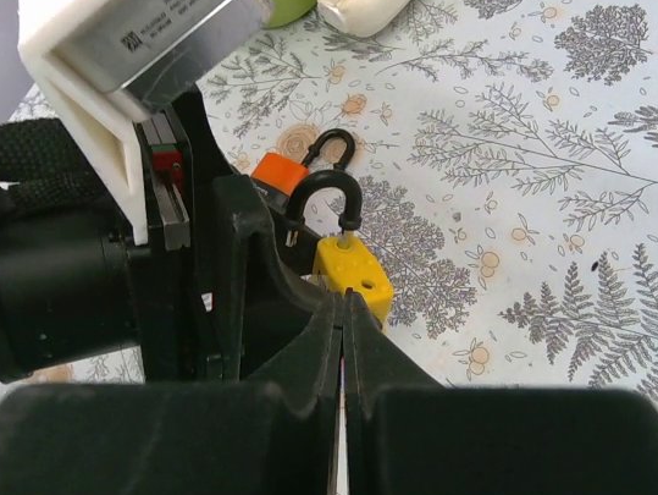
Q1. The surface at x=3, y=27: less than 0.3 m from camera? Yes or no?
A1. no

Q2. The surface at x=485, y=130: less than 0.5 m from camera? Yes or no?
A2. yes

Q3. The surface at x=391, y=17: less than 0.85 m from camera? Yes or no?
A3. yes

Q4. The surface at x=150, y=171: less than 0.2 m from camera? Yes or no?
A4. yes

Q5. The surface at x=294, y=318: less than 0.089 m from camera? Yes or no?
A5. no

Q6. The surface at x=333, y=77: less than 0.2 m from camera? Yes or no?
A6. no

